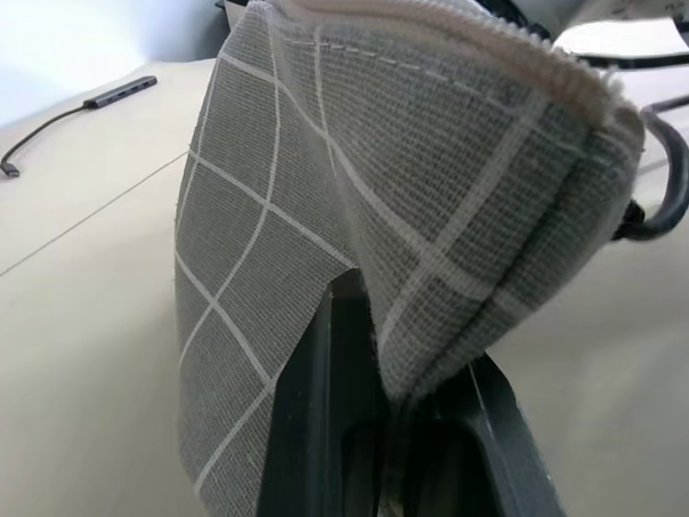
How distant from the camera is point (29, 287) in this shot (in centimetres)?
24.6

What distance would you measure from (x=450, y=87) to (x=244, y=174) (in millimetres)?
87

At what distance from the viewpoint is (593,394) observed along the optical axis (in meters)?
0.138

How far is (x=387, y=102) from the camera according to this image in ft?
0.210

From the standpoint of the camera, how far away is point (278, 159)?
12.1cm

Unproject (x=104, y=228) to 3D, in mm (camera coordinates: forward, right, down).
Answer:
(289, -156, -19)

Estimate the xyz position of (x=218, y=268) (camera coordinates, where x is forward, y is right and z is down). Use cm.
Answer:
(13.4, -3.8, 0.3)

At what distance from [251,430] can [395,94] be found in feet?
0.247

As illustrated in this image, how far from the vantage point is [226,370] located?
0.374 feet

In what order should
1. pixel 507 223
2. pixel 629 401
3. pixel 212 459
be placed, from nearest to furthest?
pixel 507 223 < pixel 212 459 < pixel 629 401

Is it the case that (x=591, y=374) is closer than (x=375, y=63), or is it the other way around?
(x=375, y=63)

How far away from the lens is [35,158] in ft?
1.448

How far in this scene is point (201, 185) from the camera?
0.498ft

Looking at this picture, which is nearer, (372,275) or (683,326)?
(372,275)

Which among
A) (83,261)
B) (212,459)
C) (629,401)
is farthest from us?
(83,261)

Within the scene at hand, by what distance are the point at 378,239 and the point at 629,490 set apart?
0.105m

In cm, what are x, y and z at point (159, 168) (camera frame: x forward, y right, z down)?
(36.1, -15.0, -7.3)

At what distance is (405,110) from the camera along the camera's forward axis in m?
0.061

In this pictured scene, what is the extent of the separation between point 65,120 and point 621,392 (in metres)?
0.632

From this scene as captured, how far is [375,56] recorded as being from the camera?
66 mm

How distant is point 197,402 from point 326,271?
55 millimetres

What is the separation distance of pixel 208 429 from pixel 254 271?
0.137ft

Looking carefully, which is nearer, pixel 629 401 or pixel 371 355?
pixel 371 355
